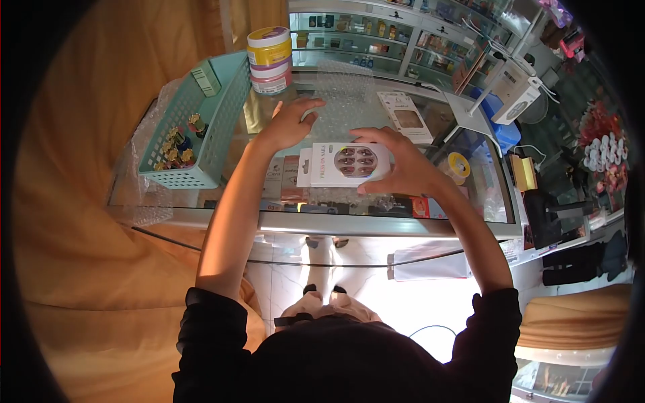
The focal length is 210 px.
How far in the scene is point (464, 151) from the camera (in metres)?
0.521

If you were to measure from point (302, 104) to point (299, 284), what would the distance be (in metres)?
1.123

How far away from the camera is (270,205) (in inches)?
13.71

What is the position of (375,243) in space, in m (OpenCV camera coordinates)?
(0.318, 0.168, 1.319)

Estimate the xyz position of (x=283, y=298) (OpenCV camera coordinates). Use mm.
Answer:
(-273, 501, 1200)

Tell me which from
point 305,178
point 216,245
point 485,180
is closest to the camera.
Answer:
point 216,245

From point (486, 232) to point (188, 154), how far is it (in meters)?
0.448

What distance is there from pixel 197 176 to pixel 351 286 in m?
1.179

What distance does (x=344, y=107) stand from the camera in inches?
13.70

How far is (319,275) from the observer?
1.274 m

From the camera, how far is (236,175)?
0.251m

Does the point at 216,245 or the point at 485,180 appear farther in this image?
the point at 485,180

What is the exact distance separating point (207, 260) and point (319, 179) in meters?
0.188

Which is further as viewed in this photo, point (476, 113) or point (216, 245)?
point (476, 113)

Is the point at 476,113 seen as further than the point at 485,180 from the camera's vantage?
No

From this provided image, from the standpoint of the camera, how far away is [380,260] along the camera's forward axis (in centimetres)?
130.7

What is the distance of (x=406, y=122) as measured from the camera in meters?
0.341

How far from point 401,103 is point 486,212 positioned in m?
0.367

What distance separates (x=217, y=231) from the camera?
231 millimetres

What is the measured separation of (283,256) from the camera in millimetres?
1272

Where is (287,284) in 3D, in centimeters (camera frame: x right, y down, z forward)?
(-24.8, 41.9, 123.0)

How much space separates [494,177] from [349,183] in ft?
1.555

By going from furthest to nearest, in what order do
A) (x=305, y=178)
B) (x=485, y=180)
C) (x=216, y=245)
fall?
(x=485, y=180) > (x=305, y=178) > (x=216, y=245)
